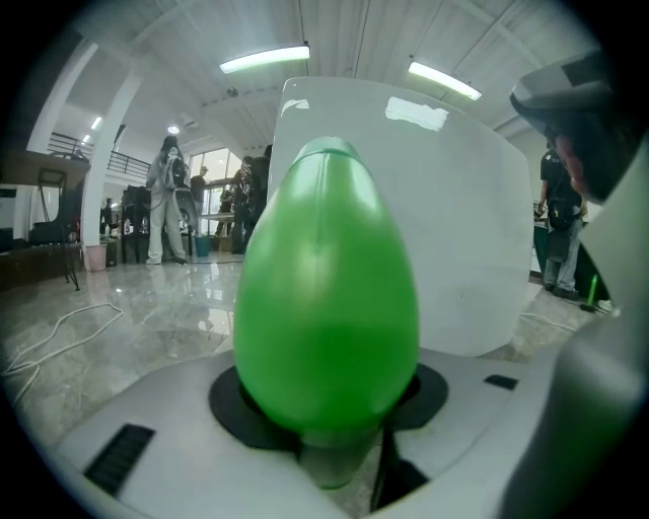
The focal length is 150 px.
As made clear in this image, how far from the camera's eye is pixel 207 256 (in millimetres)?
1969

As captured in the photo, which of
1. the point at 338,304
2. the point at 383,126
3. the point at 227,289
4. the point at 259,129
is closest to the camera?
the point at 338,304

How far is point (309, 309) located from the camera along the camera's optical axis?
0.10 m

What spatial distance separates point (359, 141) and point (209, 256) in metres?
2.56

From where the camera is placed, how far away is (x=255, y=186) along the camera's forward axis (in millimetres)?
1264

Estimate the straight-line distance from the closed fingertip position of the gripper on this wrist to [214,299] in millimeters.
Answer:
749

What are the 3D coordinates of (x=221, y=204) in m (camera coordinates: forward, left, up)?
(3.970, 3.195, 1.683)

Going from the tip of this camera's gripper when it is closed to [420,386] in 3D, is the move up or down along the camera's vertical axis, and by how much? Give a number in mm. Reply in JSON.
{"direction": "down", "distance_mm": 66}

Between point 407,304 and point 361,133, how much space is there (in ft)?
0.85

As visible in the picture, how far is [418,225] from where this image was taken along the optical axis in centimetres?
22.2

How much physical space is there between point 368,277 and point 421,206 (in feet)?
0.64

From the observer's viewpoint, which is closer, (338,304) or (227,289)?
(338,304)

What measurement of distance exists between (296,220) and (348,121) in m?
0.23

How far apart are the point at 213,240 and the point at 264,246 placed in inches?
157.34

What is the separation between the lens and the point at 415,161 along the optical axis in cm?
21.0

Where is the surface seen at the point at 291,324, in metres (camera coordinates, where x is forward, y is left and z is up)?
(0.102, 0.025, -0.046)

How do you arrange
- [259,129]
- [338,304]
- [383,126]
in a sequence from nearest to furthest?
[338,304] → [383,126] → [259,129]

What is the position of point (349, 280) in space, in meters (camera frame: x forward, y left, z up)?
(0.104, -0.015, -0.014)

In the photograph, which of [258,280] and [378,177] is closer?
[258,280]

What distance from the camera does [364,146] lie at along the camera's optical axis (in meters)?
0.21

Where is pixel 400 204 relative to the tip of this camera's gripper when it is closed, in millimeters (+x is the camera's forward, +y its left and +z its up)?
(110, -106, 141)

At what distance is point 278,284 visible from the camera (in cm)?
10.5

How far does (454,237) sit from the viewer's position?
213 millimetres

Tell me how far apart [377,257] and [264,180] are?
4.879 ft

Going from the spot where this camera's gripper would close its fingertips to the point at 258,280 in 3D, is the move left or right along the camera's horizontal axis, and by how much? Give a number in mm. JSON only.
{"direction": "left", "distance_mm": 59}

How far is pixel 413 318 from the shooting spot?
10.7 cm

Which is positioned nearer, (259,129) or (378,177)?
(378,177)
